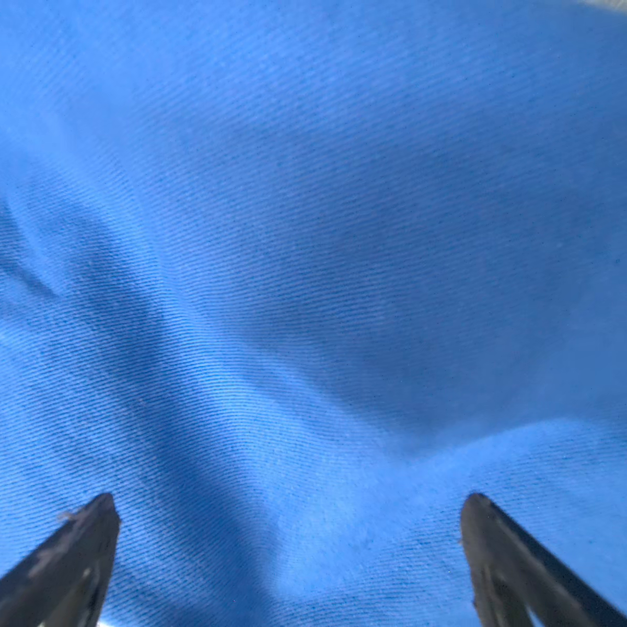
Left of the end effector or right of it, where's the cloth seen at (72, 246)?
left
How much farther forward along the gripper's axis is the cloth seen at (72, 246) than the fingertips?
5.4 centimeters
